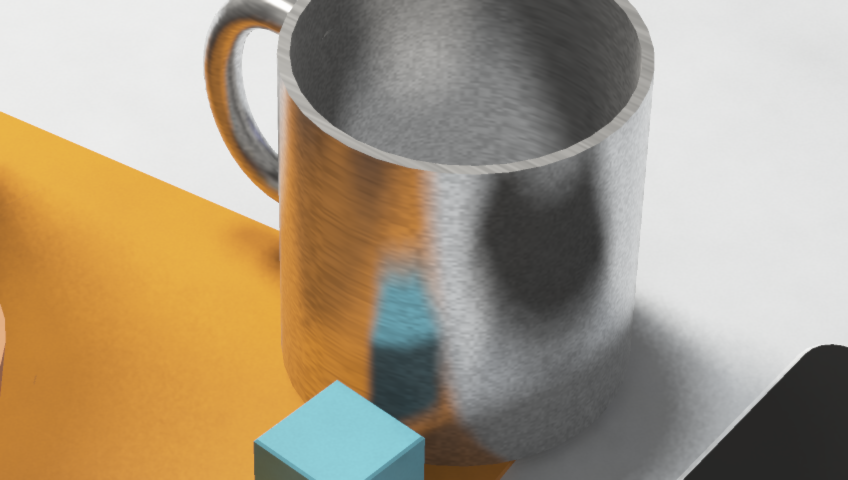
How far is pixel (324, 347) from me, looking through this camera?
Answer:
77.0 centimetres
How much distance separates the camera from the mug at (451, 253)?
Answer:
73.1 centimetres
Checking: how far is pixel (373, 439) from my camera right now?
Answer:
74.4 centimetres
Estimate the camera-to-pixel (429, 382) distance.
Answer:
75.9 centimetres
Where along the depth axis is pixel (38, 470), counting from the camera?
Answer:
77.4 centimetres
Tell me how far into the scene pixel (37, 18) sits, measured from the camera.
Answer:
91.1 centimetres
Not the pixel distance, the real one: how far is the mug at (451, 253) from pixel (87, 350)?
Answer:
12.1 centimetres
